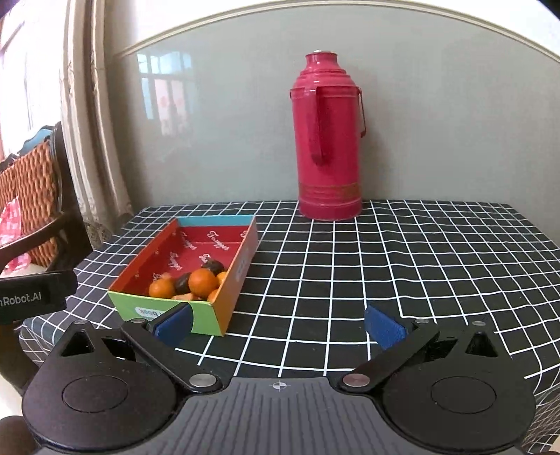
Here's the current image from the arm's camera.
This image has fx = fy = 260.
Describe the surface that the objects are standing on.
They are on a table with a black surface crossed by a grid of thin white lines.
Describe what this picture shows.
A black gripper with blue pads points towards a table holding a tall red thermos and an open, colourful box with small round orange and dark items inside.
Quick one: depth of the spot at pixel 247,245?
Approximately 406 millimeters
